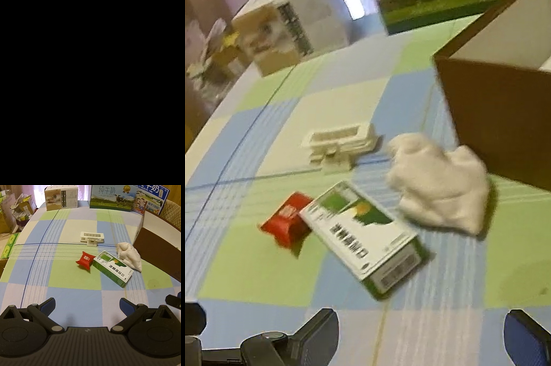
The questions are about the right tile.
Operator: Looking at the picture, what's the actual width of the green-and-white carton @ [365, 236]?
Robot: 5.4 cm
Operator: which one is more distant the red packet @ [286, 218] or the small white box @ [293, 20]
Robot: the small white box
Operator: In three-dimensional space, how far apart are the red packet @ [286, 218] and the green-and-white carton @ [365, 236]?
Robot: 10.2 cm
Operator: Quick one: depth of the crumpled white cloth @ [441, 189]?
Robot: 30.6 cm
